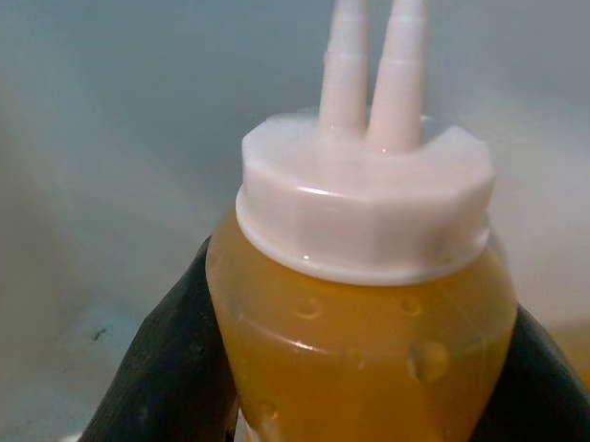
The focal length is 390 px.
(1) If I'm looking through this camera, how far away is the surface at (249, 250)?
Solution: Depth: 6.9 centimetres.
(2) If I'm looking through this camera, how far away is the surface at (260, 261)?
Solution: Depth: 6.6 centimetres.
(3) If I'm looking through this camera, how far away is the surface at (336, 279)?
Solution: Depth: 7.1 centimetres.
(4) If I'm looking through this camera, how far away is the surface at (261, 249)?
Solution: Depth: 6.5 centimetres.
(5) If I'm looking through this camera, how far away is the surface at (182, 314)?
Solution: Depth: 6.1 centimetres.
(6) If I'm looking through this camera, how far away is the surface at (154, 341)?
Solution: Depth: 5.9 centimetres.
